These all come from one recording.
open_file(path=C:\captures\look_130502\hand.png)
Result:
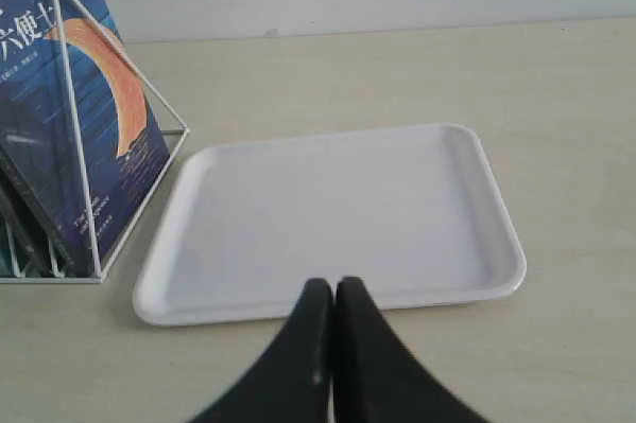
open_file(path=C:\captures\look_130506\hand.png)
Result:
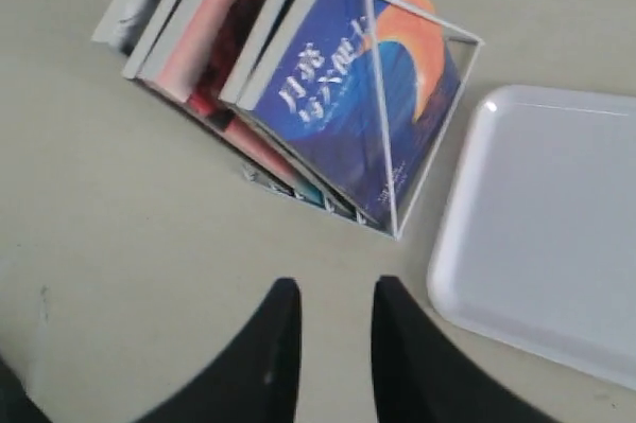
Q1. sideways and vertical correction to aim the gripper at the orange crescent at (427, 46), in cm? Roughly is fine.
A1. right: 7, then up: 3

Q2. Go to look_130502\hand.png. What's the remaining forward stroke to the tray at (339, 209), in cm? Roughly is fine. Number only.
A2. 27

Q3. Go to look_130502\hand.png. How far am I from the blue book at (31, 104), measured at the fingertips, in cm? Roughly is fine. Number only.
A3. 31

